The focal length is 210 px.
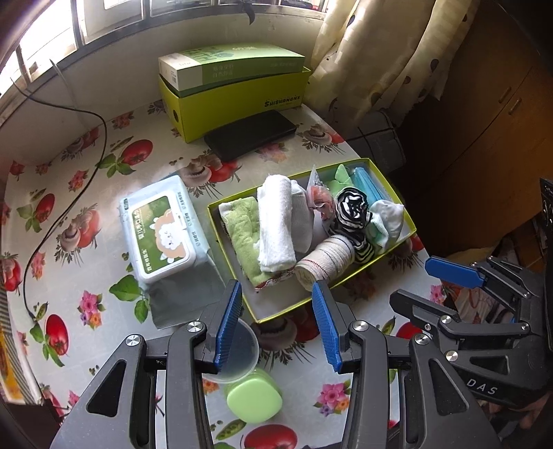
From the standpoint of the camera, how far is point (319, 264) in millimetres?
227

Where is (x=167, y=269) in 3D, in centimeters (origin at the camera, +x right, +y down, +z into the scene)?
(-10.3, 3.6, 18.4)

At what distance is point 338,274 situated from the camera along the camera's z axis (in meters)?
0.24

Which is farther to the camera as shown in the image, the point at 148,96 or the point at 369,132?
the point at 369,132

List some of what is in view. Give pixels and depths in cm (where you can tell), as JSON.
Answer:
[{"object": "clear lid", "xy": [238, 352]}, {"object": "shallow green-rimmed box", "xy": [228, 230], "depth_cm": 24.4}, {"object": "black-and-white striped sock", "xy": [353, 210], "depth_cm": 25.4}, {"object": "striped bandage roll", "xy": [327, 257], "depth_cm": 23.4}, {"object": "cable", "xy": [77, 197]}, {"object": "rolled white towel", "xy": [277, 224], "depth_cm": 21.1}]

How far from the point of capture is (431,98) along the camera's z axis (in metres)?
0.57

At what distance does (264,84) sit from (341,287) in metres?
0.36

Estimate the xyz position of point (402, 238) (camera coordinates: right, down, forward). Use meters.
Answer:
(0.214, 0.011, 0.311)

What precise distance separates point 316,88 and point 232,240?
1.319ft

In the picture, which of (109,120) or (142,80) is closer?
(142,80)

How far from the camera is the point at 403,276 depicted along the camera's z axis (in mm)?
294

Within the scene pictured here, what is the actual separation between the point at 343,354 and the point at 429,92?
0.98 metres

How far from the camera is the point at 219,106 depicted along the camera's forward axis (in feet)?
1.01

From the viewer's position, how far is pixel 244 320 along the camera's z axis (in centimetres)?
23.9

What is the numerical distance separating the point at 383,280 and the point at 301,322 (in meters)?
0.14

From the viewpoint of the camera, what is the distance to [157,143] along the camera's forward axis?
12.92 inches

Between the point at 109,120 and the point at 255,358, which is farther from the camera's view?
the point at 109,120

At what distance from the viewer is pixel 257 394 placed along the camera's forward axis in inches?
6.14
